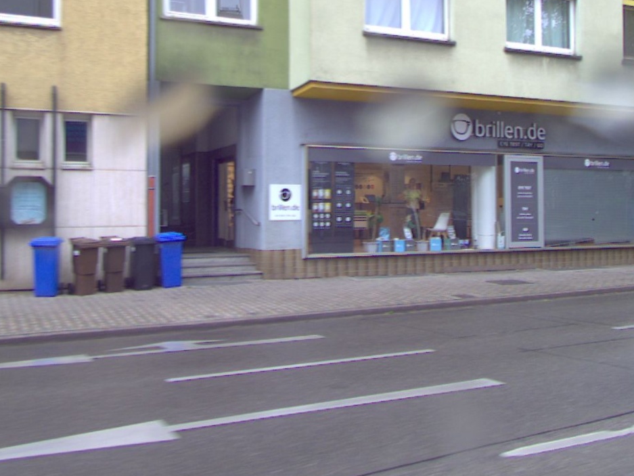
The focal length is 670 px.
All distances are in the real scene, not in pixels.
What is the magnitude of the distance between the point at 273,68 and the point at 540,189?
753cm

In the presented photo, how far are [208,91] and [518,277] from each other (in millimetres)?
7388

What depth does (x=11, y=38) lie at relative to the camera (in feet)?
36.9

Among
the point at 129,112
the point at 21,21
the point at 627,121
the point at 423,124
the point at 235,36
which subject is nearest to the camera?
the point at 21,21

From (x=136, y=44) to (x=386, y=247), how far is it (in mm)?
6735

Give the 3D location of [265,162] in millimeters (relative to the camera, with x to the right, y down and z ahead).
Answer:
(-1066, -1498, 13584)

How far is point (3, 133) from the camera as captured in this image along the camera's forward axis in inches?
447

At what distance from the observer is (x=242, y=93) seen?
13966 mm

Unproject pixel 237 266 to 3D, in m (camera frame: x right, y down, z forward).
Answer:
(-1.61, 0.54, 13.40)

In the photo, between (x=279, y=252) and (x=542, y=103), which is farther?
(x=542, y=103)

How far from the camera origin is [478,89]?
1469cm

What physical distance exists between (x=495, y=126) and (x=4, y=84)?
35.7 feet

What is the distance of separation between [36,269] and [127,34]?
4469mm

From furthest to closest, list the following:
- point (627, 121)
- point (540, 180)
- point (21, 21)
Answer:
point (627, 121) → point (540, 180) → point (21, 21)

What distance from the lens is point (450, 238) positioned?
1566 centimetres

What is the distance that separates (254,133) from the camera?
13.8m

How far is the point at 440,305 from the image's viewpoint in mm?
11276

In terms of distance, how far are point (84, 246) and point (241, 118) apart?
4535mm

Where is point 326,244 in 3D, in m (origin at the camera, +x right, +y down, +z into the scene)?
(0.19, 0.12, 14.25)

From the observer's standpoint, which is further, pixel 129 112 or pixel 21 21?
pixel 129 112

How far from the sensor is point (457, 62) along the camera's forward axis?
14333 millimetres

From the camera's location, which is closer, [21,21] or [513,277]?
[21,21]

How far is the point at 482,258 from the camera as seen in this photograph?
1613 centimetres
